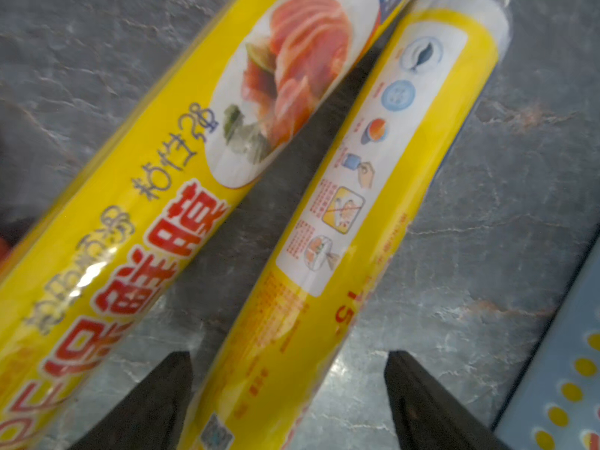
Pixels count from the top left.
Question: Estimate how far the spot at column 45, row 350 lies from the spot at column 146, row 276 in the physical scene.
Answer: 1.1in

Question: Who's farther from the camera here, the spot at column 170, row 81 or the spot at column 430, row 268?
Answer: The spot at column 430, row 268

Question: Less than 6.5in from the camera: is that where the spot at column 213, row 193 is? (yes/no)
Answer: Yes

